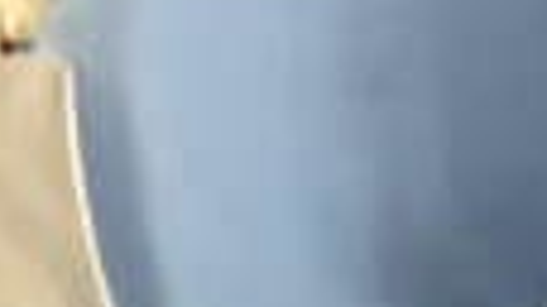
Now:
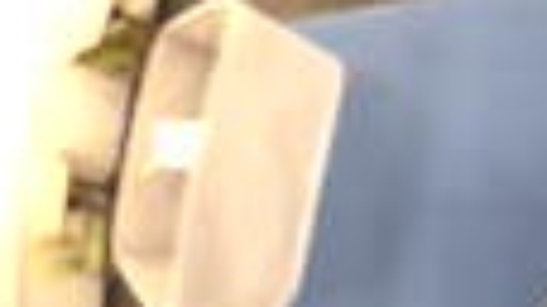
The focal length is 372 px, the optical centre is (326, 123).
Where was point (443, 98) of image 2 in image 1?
[180, 93]
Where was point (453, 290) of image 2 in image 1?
out of view
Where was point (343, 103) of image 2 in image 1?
[99, 128]
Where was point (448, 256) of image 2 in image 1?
out of view
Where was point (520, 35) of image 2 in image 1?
out of view
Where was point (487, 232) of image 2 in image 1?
out of view
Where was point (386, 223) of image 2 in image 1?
out of view
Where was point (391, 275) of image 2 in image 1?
out of view
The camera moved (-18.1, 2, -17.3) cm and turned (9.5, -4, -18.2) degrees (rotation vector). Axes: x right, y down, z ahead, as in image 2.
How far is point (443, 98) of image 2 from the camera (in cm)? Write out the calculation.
In image 1: (180, 93)
Lens distortion: too large to triangulate
Depth ≈ 37.2 cm
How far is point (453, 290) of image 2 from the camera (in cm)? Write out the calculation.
In image 1: out of view, so can't triangulate
Depth ≈ 31.3 cm
